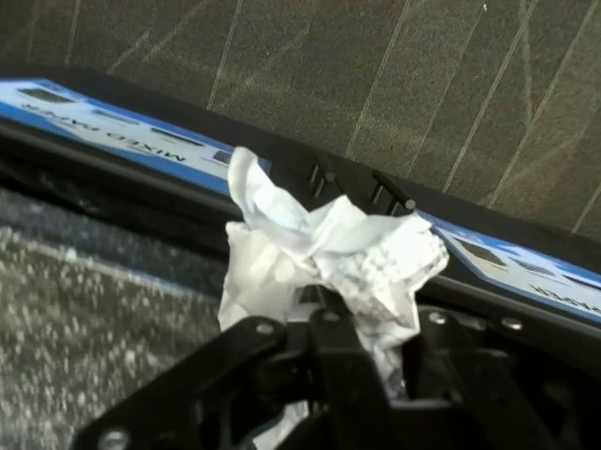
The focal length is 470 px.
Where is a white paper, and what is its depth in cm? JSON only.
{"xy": [372, 256], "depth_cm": 13.9}
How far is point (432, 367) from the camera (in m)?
0.104
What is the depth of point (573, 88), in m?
0.947
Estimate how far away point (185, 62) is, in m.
0.958
